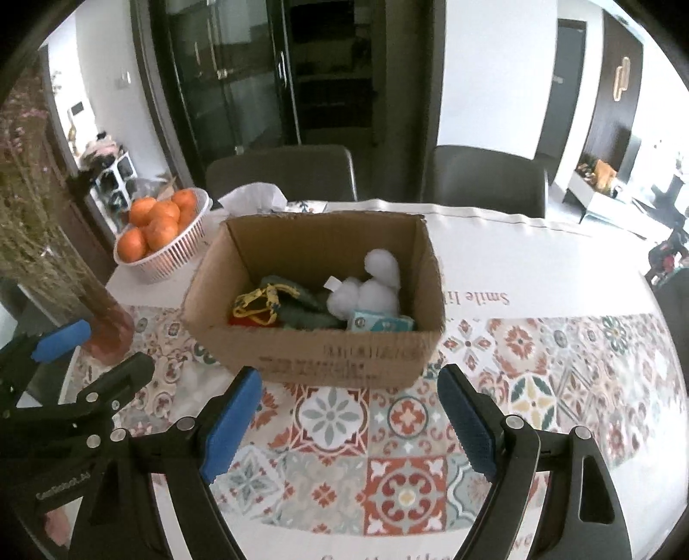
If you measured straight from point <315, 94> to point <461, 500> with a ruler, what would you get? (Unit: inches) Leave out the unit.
66.9

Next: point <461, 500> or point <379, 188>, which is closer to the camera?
point <461, 500>

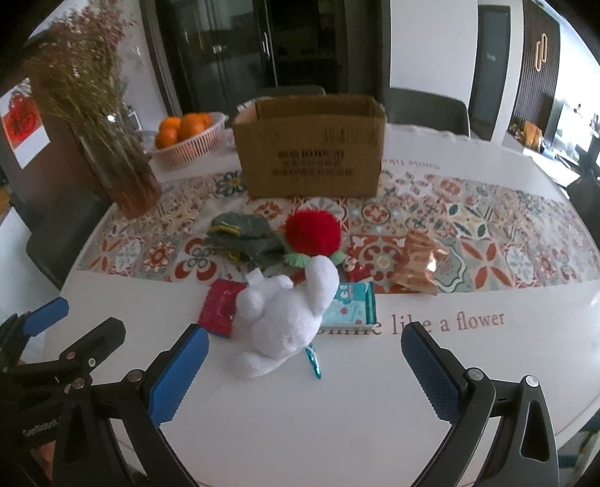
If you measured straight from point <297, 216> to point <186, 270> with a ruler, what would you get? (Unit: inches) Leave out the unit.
7.7

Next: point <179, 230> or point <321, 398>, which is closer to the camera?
point <321, 398>

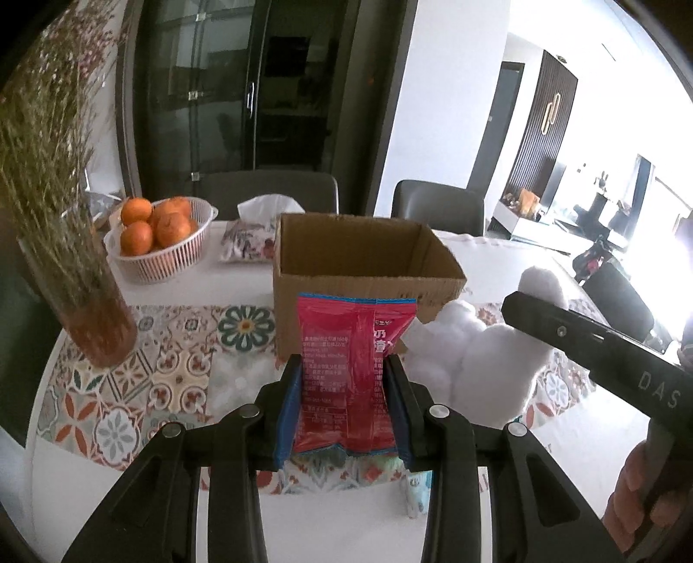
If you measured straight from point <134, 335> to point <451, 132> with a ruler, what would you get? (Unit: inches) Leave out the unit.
65.8

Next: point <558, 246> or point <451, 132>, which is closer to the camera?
point <451, 132>

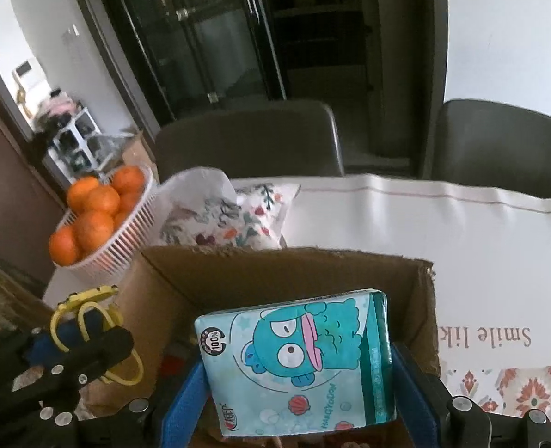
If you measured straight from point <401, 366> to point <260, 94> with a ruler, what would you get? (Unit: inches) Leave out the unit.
57.3

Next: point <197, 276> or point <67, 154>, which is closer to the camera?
point <197, 276>

